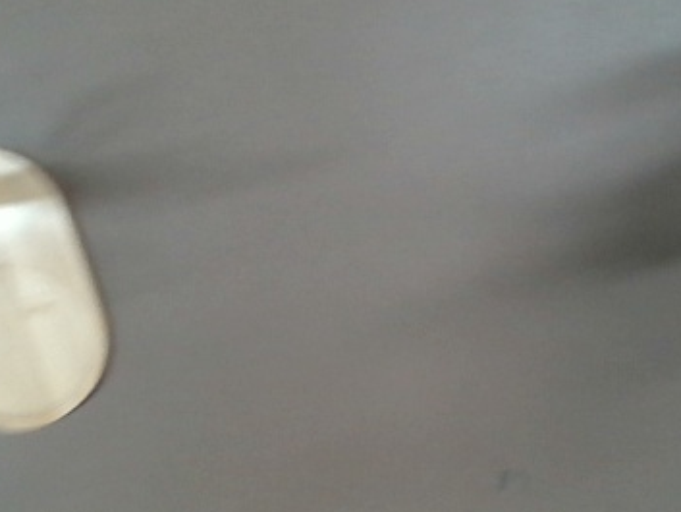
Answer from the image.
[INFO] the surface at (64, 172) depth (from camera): 58.3cm
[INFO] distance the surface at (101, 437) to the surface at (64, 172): 21.3cm
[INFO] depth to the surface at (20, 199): 57.1cm
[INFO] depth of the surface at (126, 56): 58.2cm
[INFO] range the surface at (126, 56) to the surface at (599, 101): 38.8cm
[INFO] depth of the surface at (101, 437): 60.3cm
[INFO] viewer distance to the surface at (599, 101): 63.4cm
